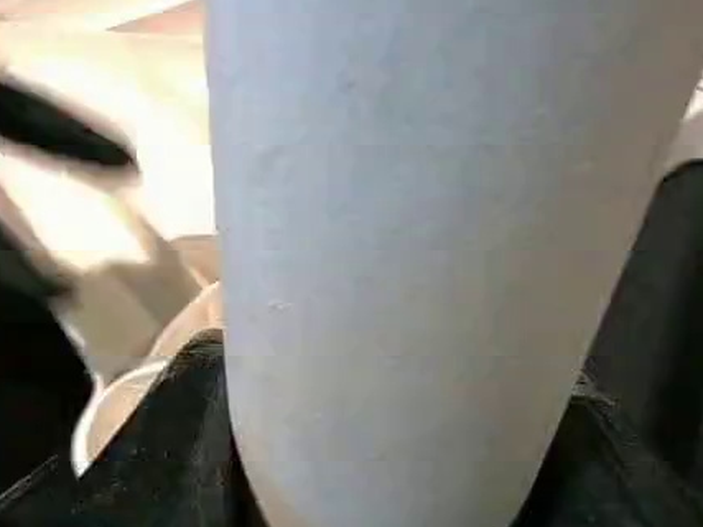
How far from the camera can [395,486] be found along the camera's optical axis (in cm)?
6.8

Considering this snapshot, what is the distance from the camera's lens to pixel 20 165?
0.314m

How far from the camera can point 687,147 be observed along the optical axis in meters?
0.300

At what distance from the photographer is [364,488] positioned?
68 millimetres

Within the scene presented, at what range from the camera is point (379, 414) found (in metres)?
0.062

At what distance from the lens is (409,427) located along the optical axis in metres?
0.063

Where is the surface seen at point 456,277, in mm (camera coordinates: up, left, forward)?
(-1, -8, 54)

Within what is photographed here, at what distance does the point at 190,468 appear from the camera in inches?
2.63

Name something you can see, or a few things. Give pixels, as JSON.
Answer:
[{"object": "leg", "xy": [422, 239]}]

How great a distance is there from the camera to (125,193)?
0.284 meters
